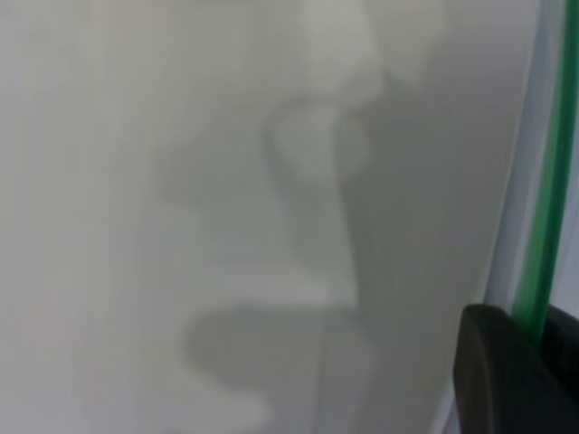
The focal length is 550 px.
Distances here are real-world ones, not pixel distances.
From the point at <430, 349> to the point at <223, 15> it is 18.7 cm.
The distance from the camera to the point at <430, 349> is 24.4 cm.
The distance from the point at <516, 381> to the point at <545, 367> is 0.9 cm.
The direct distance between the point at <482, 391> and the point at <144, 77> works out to 22.5 cm.
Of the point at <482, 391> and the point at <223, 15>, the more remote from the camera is the point at <223, 15>.
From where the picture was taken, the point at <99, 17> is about 27.3 cm away.
